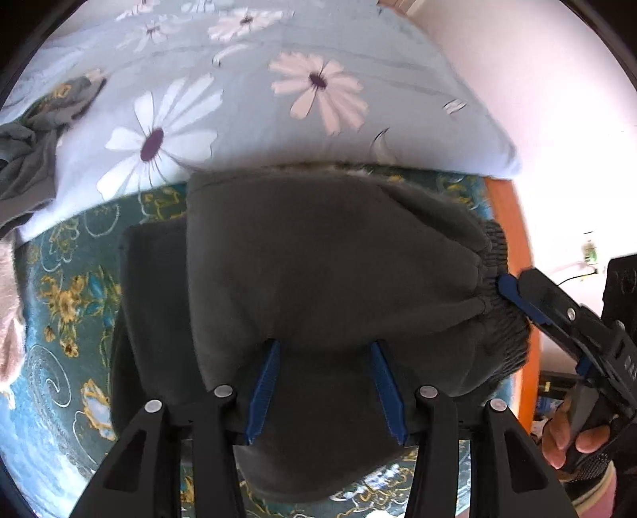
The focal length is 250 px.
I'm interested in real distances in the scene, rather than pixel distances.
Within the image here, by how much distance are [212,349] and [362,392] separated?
8.1cm

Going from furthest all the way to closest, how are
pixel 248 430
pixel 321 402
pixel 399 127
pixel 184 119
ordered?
pixel 399 127 → pixel 184 119 → pixel 321 402 → pixel 248 430

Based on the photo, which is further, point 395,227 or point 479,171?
point 479,171

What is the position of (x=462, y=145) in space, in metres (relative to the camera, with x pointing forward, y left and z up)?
(0.308, -0.232, 0.212)

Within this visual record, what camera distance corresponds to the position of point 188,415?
6.4 centimetres

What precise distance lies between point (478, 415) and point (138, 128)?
1.239 feet

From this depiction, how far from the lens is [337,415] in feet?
0.37

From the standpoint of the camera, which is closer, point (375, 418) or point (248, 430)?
point (248, 430)

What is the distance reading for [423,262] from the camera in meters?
0.14

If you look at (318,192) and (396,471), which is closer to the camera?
(318,192)

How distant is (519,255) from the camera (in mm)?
405

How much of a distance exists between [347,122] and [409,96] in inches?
5.39

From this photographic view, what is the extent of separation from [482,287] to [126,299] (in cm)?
27.0

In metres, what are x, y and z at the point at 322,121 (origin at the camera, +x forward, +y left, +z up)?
(0.246, -0.003, 0.181)

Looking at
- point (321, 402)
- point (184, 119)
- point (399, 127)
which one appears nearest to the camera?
point (321, 402)

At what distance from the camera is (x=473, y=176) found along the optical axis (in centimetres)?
38.1

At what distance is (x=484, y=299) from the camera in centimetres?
14.6

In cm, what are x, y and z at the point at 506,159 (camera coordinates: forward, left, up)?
(35.6, -38.9, 24.3)

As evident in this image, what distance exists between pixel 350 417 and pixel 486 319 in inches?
4.61

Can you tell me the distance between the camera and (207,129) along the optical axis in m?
0.22

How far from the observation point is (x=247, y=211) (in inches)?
4.66

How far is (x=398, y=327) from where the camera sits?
0.13 meters

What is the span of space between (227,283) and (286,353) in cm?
4.7
